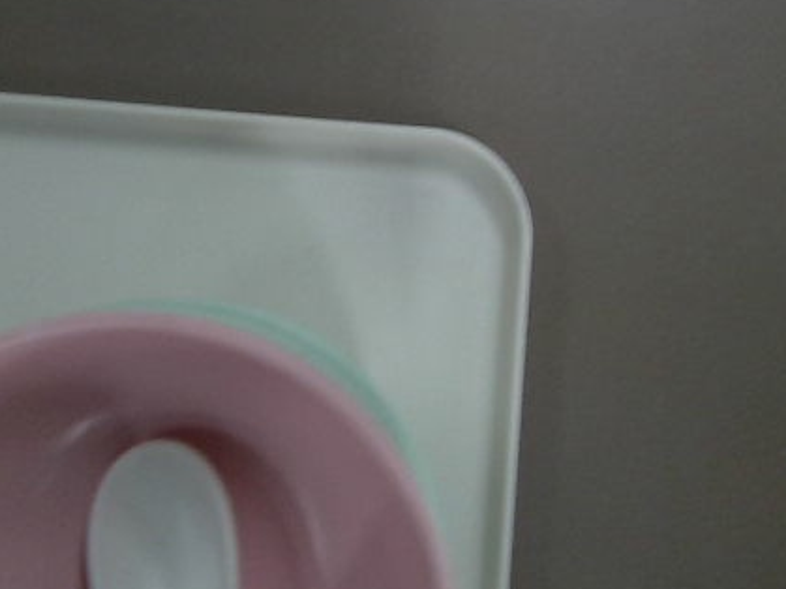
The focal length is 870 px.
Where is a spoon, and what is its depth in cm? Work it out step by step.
Location: (164, 531)
Endpoints: (87, 550), (235, 550)
Size in pixels = 235 - 87 = 148 px
Real size ≈ 3.9 cm
Distance = focal length × real size / size in pixels = 870 × 3.9 / 148 = 22.9 cm
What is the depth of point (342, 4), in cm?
29.3
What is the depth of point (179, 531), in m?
0.230
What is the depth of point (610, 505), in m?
0.281
